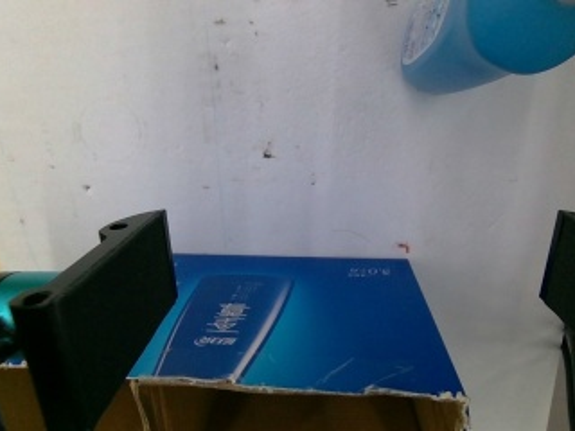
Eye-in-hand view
What distance separates the surface at (480, 237) from the camera?
1: 31cm 2: 17cm 3: 9cm 4: 5cm
1
Is the surface at (496, 254) less than 10cm out from the lens?
1: Yes 2: No
2
The surface at (534, 304) is how far from the surface at (480, 237)?
1: 1cm 2: 4cm 3: 2cm 4: 8cm
4
